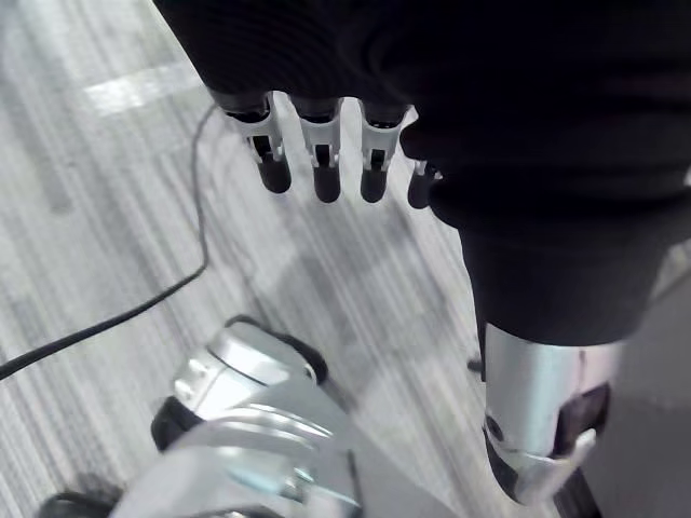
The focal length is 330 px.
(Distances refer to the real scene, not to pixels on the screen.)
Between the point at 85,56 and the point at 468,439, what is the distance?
1.03 m

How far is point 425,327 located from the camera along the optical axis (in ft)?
2.18

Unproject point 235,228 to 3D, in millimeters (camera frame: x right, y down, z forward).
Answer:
(-220, -75, 599)

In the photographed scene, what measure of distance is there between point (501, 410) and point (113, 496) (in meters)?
0.68

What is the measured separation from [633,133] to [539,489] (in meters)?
0.14

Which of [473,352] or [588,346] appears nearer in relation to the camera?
[588,346]

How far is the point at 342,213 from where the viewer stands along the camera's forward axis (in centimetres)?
65.2

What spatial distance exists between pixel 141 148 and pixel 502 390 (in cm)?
69.5

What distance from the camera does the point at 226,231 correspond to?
595 mm

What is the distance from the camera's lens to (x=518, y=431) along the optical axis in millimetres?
102

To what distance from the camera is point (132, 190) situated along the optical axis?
0.57m

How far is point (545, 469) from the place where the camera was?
11.5cm

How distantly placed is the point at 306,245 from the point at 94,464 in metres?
0.49

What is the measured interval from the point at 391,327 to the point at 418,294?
0.298 ft

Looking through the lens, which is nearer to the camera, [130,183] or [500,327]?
[500,327]

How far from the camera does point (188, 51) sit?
0.08m

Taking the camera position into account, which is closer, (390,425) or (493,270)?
(493,270)

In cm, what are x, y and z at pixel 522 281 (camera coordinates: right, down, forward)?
(3.3, 0.2, 6.4)

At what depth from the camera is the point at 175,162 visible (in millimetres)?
591

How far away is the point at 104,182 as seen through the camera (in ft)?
1.84

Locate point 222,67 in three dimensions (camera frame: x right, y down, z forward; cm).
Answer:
(-3.2, -4.8, 7.8)
